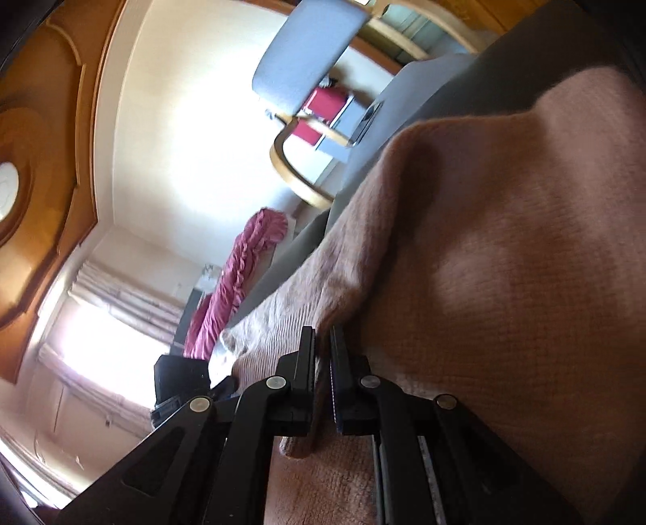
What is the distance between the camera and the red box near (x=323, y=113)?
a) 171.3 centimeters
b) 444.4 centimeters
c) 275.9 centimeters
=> a)
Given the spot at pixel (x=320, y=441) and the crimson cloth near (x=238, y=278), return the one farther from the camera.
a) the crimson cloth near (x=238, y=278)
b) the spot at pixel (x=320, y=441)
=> a)
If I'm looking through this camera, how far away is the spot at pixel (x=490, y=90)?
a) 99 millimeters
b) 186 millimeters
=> a)
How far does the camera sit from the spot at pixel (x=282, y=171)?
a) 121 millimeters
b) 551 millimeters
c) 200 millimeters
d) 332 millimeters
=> b)
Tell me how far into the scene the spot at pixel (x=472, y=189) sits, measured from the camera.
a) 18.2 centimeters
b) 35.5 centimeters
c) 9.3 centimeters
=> c)
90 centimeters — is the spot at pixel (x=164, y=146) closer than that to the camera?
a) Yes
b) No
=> b)
